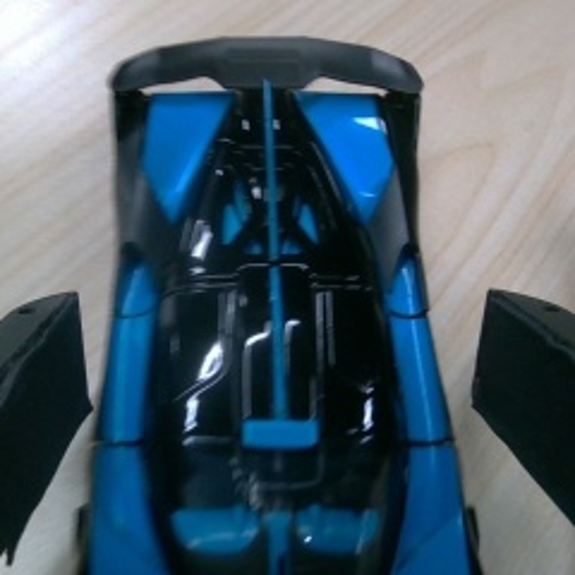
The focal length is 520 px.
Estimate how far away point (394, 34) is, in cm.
17.0
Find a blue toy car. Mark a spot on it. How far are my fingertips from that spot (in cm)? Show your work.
Where the fingertips would meet: pixel (274, 322), depth ~ 11.4 cm
Blue toy car: pixel (276, 470), depth ~ 7.9 cm
Forward = object depth - fingertip depth = 7.9 - 11.4 = -3.5 cm
Right of the fingertips ~ -0.3 cm
Down from the fingertips ~ 2.0 cm
Total distance = sqrt(forward**2 + right**2 + down**2) = sqrt((-3.5)**2 + (-0.3)**2 + 2.0**2) = 4.0 cm
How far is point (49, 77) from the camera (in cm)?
15.9
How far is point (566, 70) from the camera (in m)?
0.165
